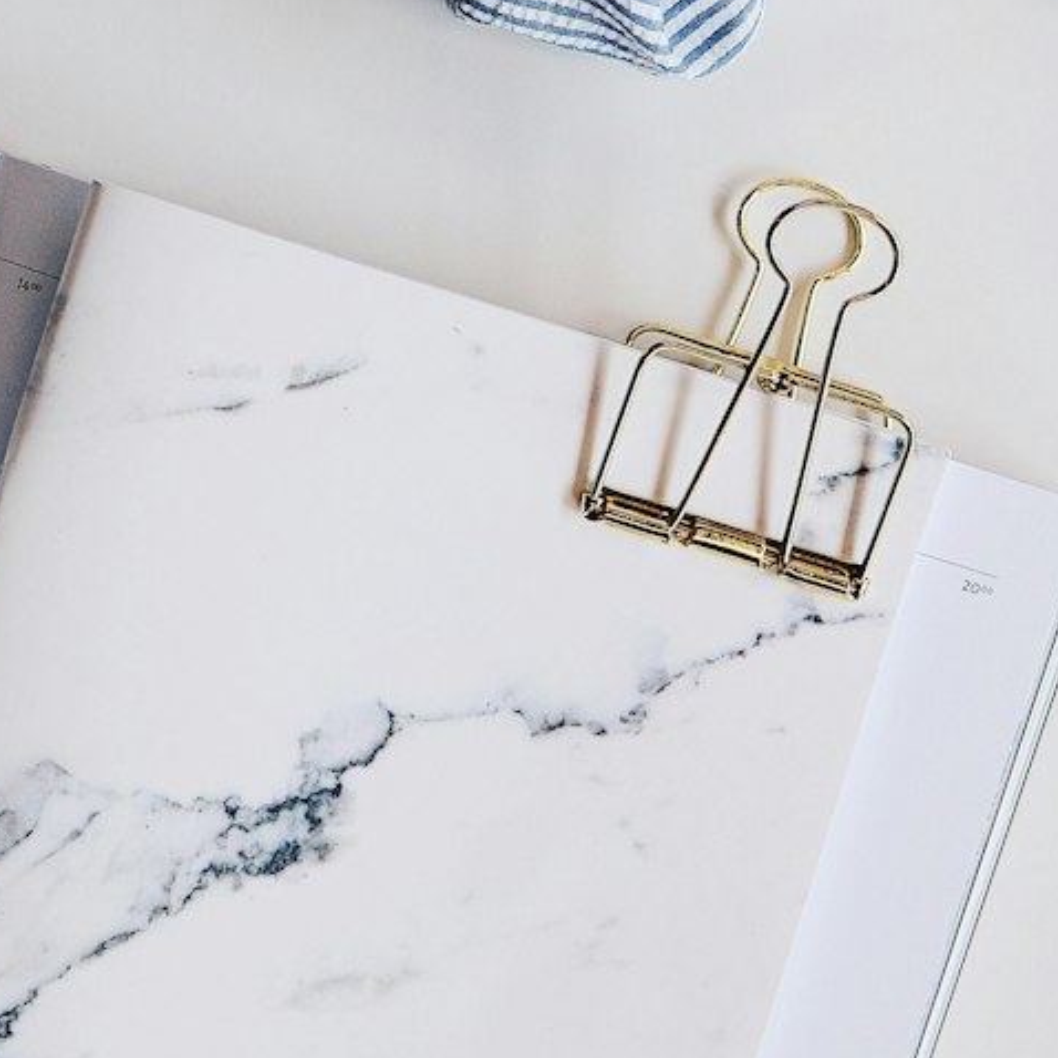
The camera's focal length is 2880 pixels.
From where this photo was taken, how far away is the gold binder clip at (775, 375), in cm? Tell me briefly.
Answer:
The estimated depth of the gold binder clip at (775, 375) from the camera is 48.9cm.
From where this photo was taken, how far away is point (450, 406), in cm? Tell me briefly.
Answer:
The estimated depth of point (450, 406) from the camera is 47.2cm.
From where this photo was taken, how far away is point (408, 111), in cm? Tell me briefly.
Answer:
The estimated depth of point (408, 111) from the camera is 49.5cm.
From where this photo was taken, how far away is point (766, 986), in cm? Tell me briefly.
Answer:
The estimated depth of point (766, 986) from the camera is 47.8cm.
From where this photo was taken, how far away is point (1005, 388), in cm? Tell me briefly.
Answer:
The estimated depth of point (1005, 388) from the camera is 50.6cm.
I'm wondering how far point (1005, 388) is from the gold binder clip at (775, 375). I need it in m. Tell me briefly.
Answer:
Measured in 3D, the distance from the gold binder clip at (775, 375) to point (1005, 388) is 0.045m.
